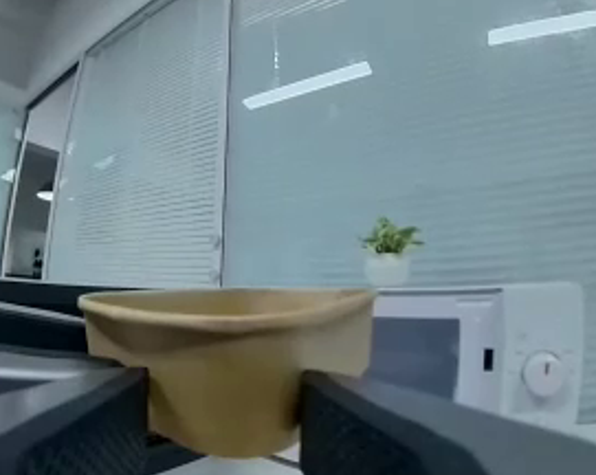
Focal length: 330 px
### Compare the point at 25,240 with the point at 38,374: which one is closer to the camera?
Closer: the point at 38,374

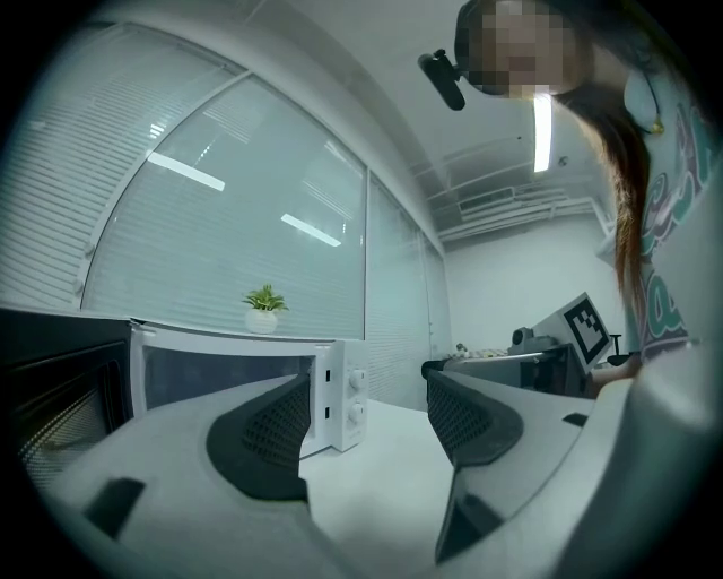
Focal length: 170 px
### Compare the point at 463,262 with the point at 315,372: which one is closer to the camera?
Closer: the point at 315,372

